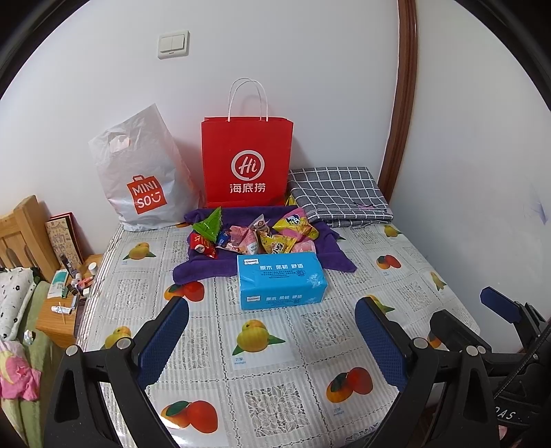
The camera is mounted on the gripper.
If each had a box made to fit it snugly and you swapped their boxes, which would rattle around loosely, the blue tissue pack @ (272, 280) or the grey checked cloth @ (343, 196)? the blue tissue pack
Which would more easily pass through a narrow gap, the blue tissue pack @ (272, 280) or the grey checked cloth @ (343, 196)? the blue tissue pack
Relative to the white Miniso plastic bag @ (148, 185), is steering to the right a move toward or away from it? away from
